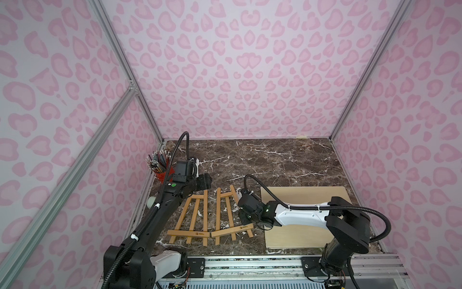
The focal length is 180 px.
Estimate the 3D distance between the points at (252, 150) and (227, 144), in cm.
17.4
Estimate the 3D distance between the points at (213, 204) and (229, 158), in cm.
31.5
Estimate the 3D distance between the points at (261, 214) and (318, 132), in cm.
84.1
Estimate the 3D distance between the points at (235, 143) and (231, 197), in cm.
39.7
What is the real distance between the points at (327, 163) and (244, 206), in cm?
69.2
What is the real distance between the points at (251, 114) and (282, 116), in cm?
20.2
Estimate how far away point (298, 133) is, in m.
1.253
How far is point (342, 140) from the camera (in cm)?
118.0
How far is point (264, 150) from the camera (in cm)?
117.4
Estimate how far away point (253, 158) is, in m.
1.131
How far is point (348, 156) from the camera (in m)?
1.124
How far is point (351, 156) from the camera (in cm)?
109.2
